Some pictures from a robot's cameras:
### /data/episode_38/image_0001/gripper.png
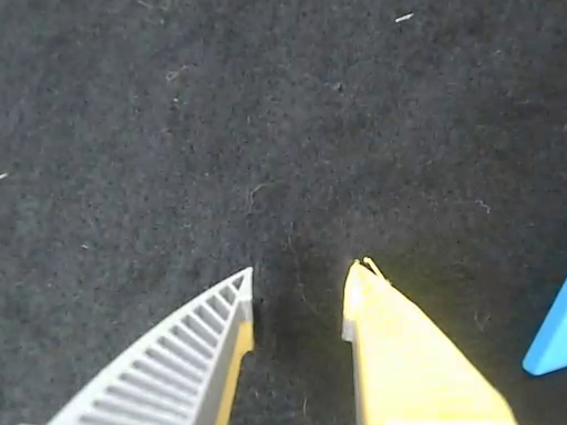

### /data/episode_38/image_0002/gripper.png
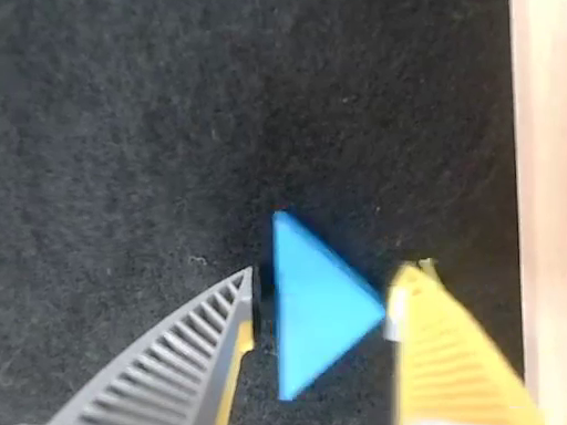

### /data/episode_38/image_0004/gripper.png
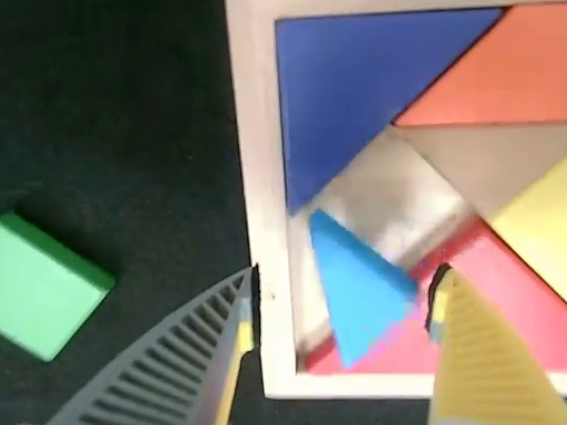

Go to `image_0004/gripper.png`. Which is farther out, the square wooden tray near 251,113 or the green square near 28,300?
the green square

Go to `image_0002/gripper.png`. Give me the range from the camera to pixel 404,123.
10.6 centimeters

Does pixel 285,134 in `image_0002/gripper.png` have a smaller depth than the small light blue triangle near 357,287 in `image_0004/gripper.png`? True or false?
true

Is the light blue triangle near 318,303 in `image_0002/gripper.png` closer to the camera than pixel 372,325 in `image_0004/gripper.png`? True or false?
true

